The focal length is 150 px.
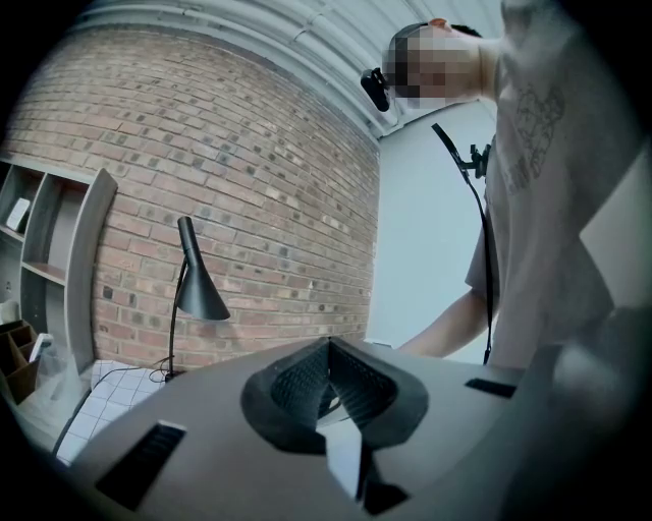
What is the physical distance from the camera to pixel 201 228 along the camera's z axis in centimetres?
45.6

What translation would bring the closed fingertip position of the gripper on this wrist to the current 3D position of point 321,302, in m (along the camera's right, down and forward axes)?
(-0.027, 0.170, 0.674)

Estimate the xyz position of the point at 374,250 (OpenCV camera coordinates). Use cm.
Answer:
(36.9, -6.8, 112.5)

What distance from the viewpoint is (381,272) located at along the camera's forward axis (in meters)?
1.061

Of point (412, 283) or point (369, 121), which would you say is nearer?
point (412, 283)

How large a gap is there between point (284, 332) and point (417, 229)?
998 millimetres

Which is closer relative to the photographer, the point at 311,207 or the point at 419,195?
the point at 311,207

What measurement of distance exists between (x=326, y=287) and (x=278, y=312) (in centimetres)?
28.6

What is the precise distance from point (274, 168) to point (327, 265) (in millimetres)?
549

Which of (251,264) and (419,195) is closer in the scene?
(251,264)

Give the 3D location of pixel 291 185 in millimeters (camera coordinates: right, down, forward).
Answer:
(-160, -360, 697)

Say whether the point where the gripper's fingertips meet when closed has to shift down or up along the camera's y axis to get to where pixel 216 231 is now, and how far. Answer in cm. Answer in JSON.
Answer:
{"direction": "up", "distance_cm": 15.7}

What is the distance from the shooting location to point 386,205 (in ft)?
3.797

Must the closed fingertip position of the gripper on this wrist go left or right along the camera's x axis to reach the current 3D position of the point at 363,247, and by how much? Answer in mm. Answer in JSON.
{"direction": "right", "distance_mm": 252}

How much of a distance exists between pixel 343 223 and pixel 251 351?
820mm

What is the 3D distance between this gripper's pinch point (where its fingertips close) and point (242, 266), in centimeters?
54.6

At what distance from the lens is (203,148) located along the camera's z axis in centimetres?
43.8

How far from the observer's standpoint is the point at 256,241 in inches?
23.06

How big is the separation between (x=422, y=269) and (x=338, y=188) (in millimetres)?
716

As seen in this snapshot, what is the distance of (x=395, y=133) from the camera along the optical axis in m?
1.231

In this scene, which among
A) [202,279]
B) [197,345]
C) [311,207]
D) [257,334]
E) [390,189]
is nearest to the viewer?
[202,279]

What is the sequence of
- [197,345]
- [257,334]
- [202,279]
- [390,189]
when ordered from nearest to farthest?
[202,279], [197,345], [257,334], [390,189]

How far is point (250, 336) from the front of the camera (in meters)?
0.547

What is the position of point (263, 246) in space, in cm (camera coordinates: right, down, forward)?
(-25.2, -5.4, 60.5)

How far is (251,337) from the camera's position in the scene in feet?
1.798

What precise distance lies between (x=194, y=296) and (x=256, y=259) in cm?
29.3

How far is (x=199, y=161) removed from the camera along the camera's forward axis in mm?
435
